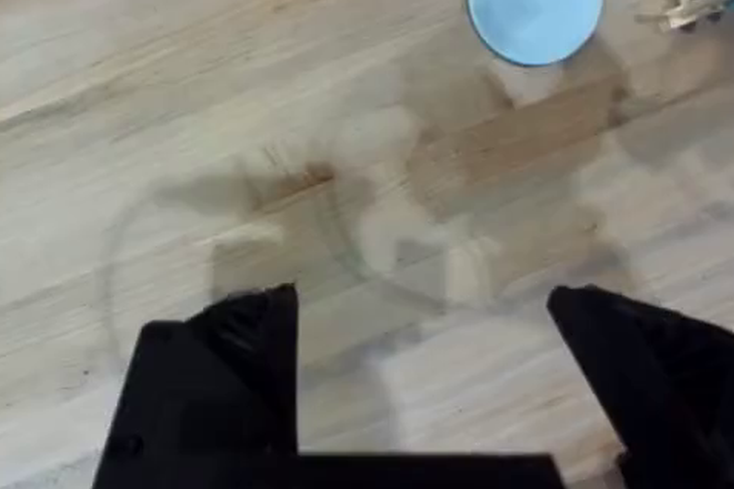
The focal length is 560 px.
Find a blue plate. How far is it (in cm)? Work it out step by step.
Location: (536, 13)
Opposite edges: (473, 20), (597, 20)
Apparent size = 597 − 473 = 124 px
True size ≈ 10.7 cm
Depth = focal length × true size ÷ apparent size = 560 × 10.7 ÷ 124 = 48.3 cm
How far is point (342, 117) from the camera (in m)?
0.468
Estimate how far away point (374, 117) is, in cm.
46.9
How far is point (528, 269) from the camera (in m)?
0.484
